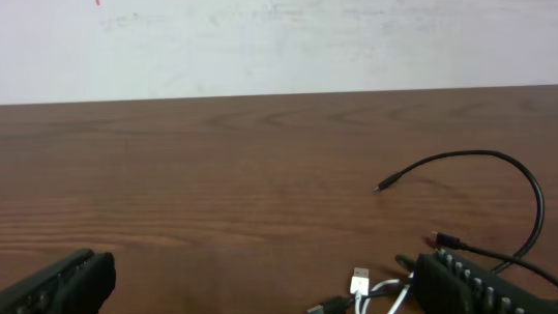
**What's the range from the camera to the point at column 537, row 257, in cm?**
30.7

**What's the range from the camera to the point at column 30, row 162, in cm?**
42.3

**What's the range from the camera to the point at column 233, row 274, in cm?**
28.8

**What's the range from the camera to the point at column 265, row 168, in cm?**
41.7

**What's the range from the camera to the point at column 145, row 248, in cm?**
30.9

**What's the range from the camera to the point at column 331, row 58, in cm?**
57.8

